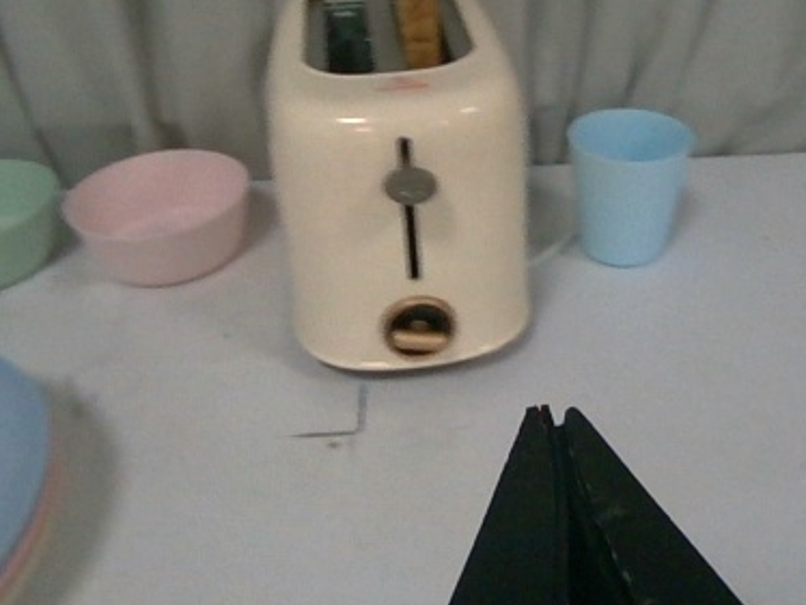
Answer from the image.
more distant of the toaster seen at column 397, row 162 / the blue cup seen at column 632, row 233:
the blue cup
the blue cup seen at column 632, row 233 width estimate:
6.5 centimeters
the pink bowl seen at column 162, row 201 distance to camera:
60.9 centimeters
